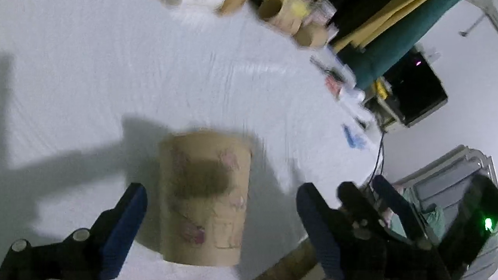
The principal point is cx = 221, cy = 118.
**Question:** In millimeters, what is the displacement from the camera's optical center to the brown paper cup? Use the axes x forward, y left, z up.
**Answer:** 138, 9, -47

